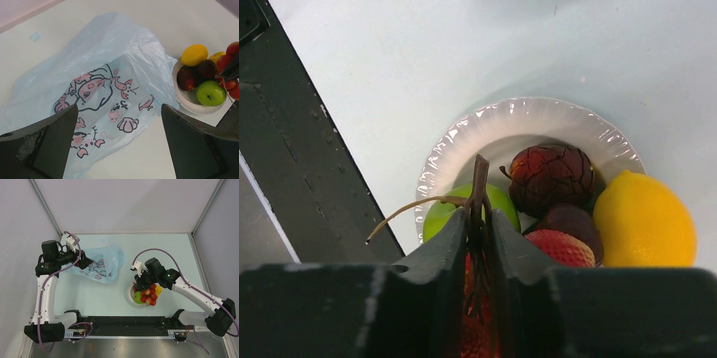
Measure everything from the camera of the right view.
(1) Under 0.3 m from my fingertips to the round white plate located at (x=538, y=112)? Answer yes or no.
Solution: Yes.
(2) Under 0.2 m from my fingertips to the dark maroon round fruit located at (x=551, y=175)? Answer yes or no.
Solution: Yes.
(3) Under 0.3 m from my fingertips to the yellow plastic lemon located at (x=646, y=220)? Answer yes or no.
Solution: Yes.
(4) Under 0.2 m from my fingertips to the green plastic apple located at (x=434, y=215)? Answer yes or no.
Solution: Yes.
